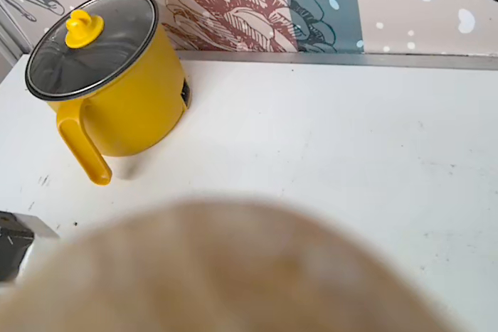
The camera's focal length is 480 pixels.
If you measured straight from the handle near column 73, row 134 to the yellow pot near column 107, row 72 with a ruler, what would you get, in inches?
2.8

